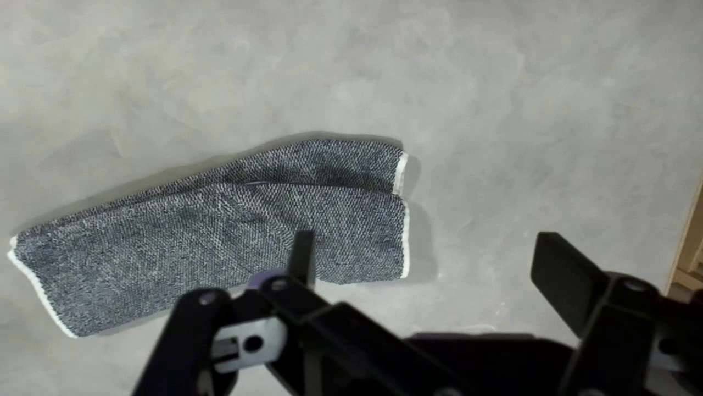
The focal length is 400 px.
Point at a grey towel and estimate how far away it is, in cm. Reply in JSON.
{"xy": [196, 232], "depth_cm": 41.5}
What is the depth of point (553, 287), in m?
0.146
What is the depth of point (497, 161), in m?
0.466
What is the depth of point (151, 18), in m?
0.366
